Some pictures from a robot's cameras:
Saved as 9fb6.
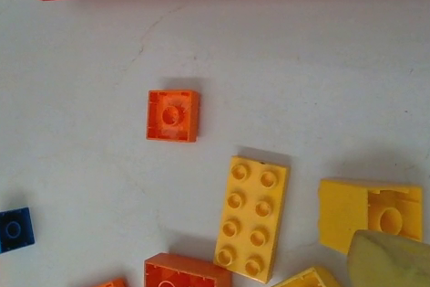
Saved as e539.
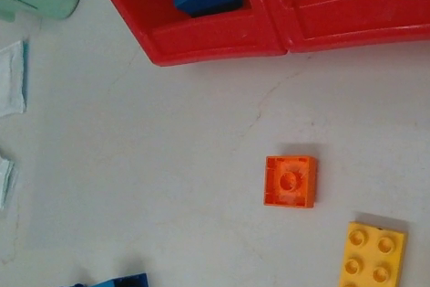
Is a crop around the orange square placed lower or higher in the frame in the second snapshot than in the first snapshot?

lower

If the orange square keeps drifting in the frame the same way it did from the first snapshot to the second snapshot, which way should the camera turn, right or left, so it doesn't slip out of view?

right

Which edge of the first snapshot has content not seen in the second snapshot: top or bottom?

bottom

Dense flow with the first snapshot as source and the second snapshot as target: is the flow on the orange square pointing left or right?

right

